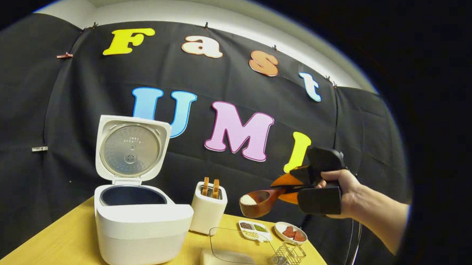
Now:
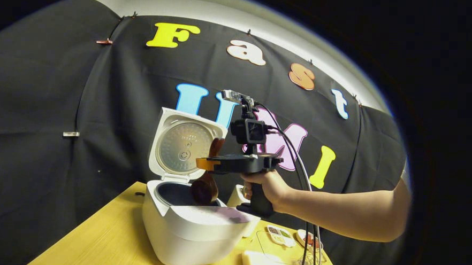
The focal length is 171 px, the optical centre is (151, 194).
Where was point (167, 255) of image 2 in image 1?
[108, 255]
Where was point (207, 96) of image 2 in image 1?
[162, 97]
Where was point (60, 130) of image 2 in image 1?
[29, 145]
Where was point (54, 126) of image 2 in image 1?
[23, 143]
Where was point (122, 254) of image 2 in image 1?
[73, 256]
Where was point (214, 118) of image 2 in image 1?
[172, 117]
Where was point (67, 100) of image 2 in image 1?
[33, 117]
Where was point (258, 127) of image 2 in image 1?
moved
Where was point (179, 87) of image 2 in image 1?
[135, 91]
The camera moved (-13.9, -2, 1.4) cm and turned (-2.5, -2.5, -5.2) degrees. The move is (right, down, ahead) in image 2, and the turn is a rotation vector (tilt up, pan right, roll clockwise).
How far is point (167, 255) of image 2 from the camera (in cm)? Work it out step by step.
In image 1: (108, 255)
Lens distortion: too large to triangulate
Depth ≈ 37.1 cm
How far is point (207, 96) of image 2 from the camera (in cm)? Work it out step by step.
In image 1: (162, 97)
Lens distortion: too large to triangulate
Depth ≈ 68.9 cm
